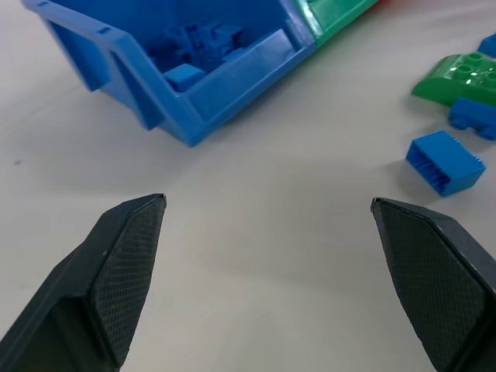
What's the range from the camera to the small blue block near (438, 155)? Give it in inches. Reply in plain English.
From the lens, the small blue block near (438, 155) is about 6.3 in away.
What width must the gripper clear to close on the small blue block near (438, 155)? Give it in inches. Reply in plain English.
A gripper closing on the small blue block near (438, 155) needs an opening of about 1.0 in.
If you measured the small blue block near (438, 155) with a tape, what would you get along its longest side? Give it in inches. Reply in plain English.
Measured along its longest side, the small blue block near (438, 155) is about 1.4 in.
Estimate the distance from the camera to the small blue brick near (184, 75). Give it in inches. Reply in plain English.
The camera sees the small blue brick near (184, 75) at a depth of 7.2 in.
